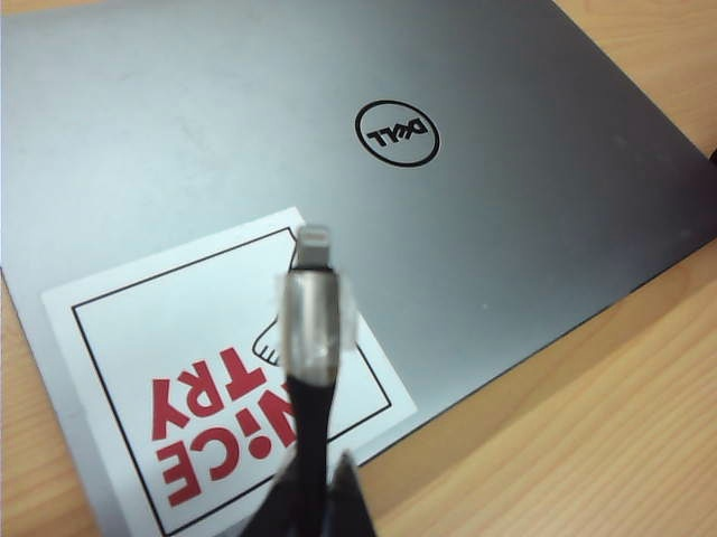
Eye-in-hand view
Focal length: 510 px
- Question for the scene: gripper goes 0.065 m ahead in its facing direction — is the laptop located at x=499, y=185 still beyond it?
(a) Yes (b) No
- (a) Yes
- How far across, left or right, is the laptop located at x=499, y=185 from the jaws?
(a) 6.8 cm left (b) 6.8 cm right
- (b) 6.8 cm right
